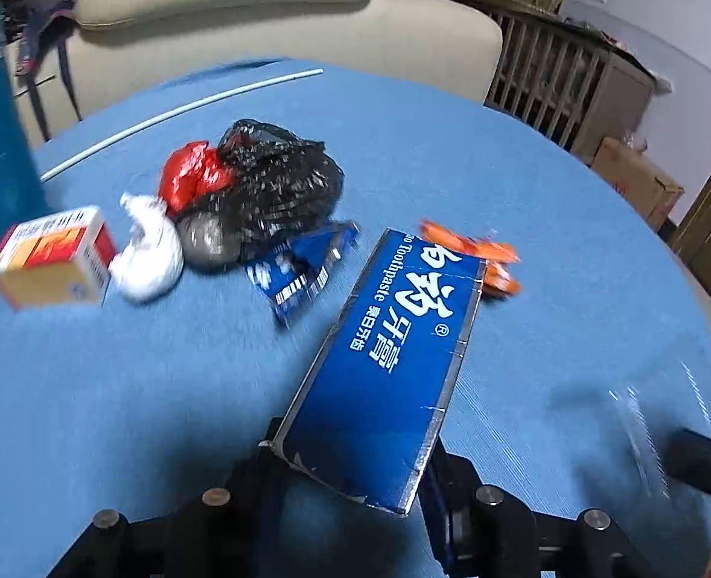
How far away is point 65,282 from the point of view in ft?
0.58

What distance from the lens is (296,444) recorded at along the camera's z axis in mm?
87

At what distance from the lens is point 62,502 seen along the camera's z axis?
0.11 metres

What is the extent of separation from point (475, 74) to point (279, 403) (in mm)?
842

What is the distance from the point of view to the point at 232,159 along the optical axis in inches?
8.57

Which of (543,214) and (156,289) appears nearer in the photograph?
(156,289)

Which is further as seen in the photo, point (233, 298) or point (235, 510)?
point (233, 298)

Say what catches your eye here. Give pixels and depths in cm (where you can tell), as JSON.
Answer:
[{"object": "orange wrapper", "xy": [493, 265]}, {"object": "red bag", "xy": [191, 171], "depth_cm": 21.8}, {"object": "black bag", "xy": [282, 183], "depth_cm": 21.0}, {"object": "orange-and-white carton", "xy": [52, 256], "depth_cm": 16.1}, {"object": "white tissue wad", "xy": [149, 256], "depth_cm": 18.7}, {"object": "blue toothpaste box", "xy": [396, 353], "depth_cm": 10.3}]

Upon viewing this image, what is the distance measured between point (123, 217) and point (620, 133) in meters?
2.30

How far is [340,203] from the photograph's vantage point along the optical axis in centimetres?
28.5

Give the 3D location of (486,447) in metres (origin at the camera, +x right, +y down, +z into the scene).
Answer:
(0.066, 0.078, 0.165)

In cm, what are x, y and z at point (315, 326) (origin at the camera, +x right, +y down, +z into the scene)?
(-2.2, 2.1, 20.3)

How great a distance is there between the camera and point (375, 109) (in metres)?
0.45

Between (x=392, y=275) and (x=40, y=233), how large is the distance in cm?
21.9

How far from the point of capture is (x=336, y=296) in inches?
8.65

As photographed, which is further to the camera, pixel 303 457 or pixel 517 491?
pixel 517 491

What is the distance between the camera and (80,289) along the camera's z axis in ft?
0.60

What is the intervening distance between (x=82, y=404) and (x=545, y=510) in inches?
9.68
